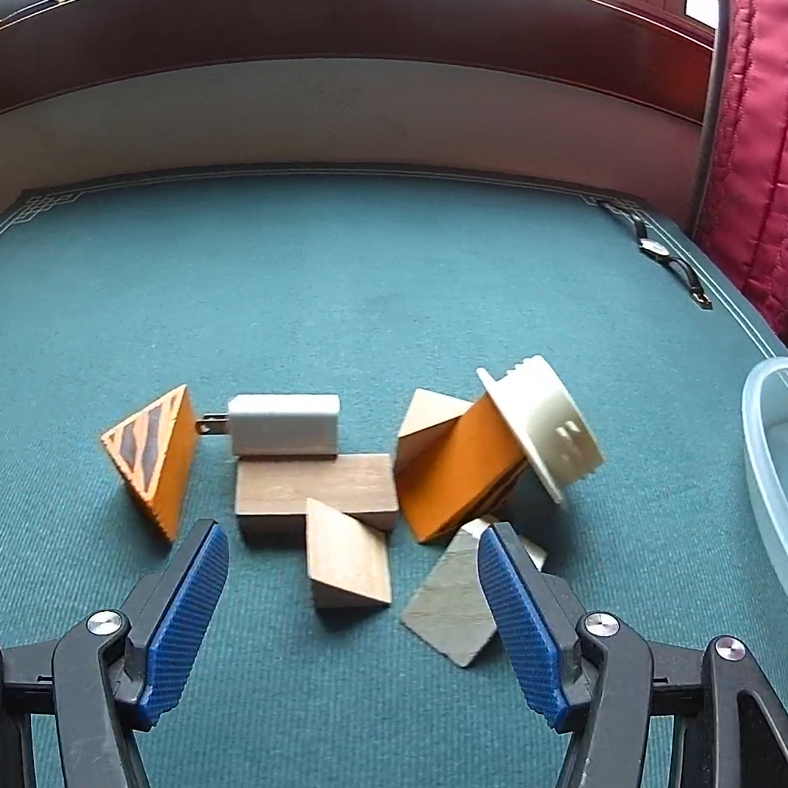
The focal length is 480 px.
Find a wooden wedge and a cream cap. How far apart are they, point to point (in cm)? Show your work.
Wooden wedge: at (347, 565), depth ≈ 15.2 cm
Cream cap: at (544, 425), depth ≈ 15.2 cm
Offset in the image plane ≈ 8.1 cm
Depth offset = 15.2 − 15.2 = 0.0 cm
Straight-line distance = √(offset in the image plane² + depth offset²) = √(8.1² + 0.0²) = 8.1 cm
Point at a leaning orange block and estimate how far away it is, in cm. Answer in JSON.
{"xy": [458, 471], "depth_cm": 17.5}
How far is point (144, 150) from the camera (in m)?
0.445
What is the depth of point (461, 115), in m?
0.435
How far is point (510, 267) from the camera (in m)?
0.323
